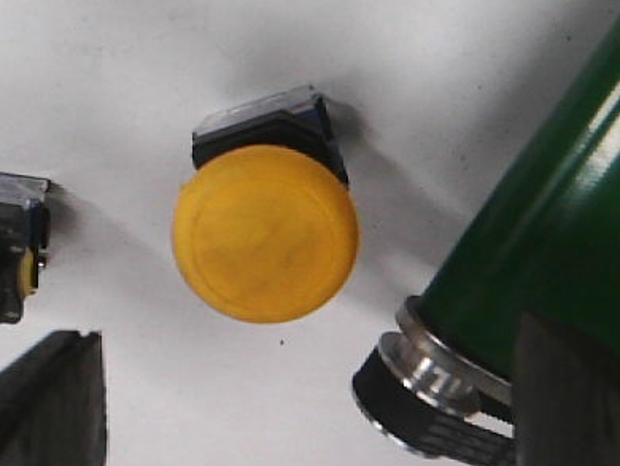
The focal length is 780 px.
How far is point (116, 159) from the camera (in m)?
0.229
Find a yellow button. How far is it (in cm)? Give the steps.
Location: (264, 234)
Opposite edges: (174, 233), (358, 233)
Size in the image = 358 − 174 = 184 px
Real size ≈ 3.7 cm
Distance from the camera = focal length × real size / size in the image = 780 × 3.7 / 184 = 15.7 cm
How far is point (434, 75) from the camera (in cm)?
22.3
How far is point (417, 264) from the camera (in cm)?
24.1
